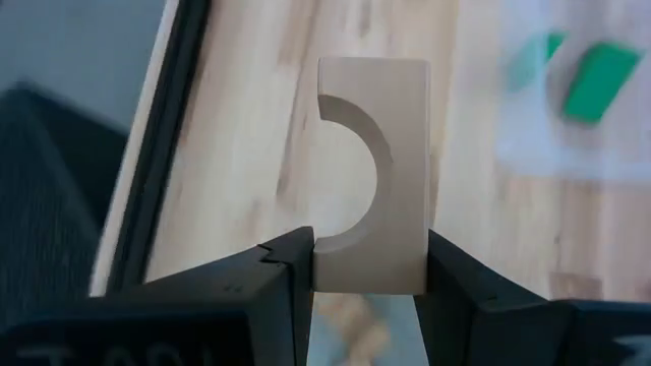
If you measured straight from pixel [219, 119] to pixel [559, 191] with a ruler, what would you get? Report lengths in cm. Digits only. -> 29.5
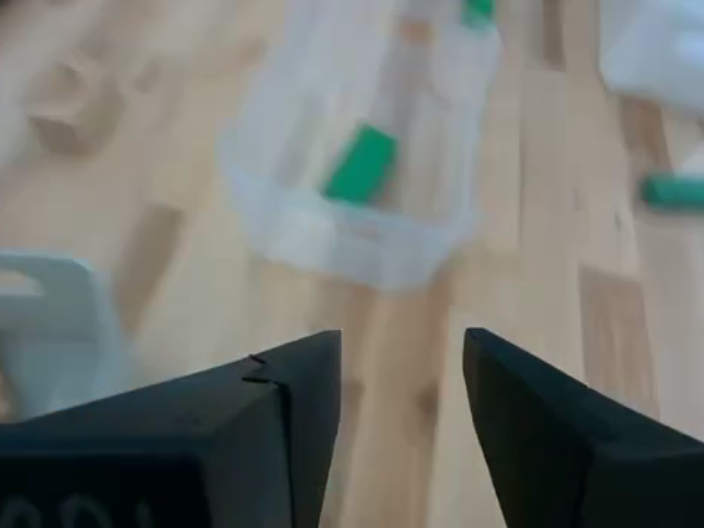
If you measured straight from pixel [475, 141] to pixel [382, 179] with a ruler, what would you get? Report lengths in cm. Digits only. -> 9.4
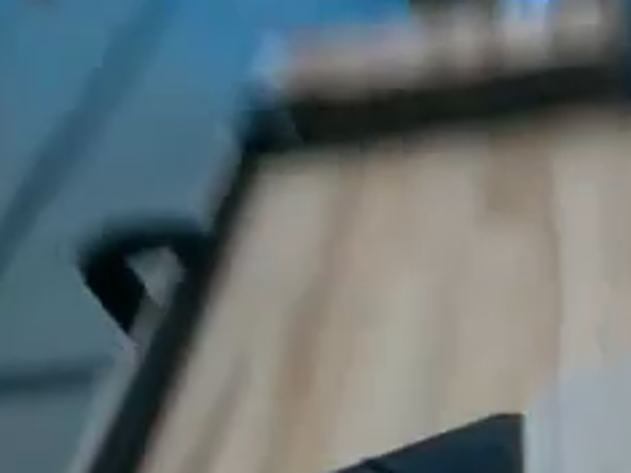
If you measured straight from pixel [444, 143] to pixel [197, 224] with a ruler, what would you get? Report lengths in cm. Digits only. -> 18.7
